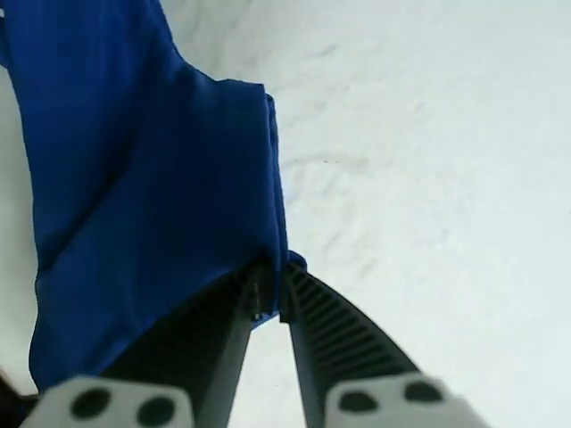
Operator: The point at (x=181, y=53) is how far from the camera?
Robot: Its depth is about 23.4 cm.
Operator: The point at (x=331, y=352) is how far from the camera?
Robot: Its depth is about 9.3 cm.
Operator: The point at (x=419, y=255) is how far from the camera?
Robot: Its depth is about 28.0 cm.
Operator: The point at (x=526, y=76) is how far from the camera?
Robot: Its depth is about 26.3 cm.
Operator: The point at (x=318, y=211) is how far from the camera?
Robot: Its depth is about 26.4 cm.
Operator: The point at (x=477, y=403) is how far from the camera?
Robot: Its depth is about 31.2 cm.
